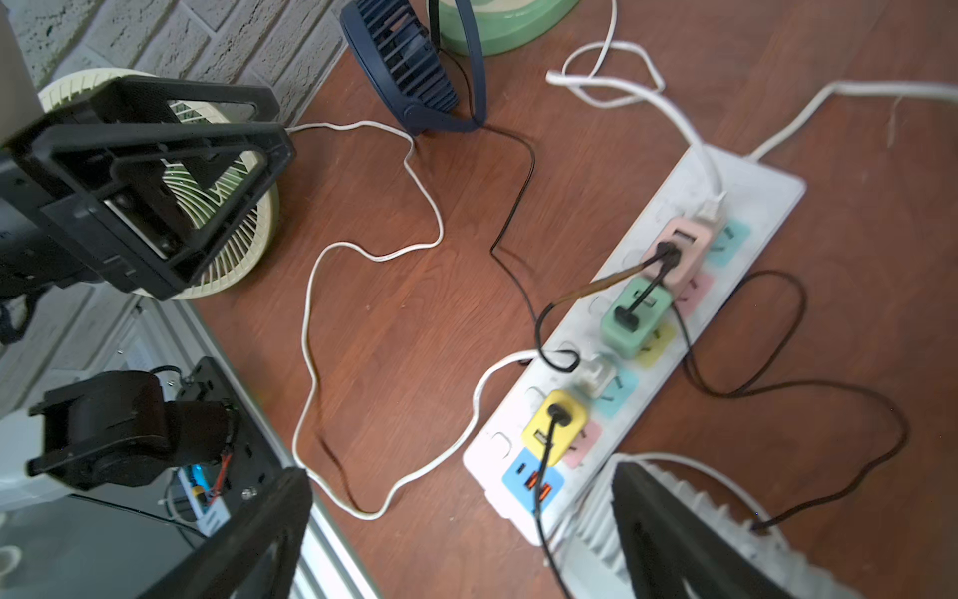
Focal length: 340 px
In the approach direction, what's the distance between the fingertips and the yellow adapter at (534, 435) (inches)? Roughly is fine.

4 inches.

Tell the distance of the fingers tips to the power strip at (763, 196). Answer in inches. Roughly is fine.

11 inches.

Horizontal alignment with the yellow adapter at (534, 435) requires moving which way, left or right?

Right.

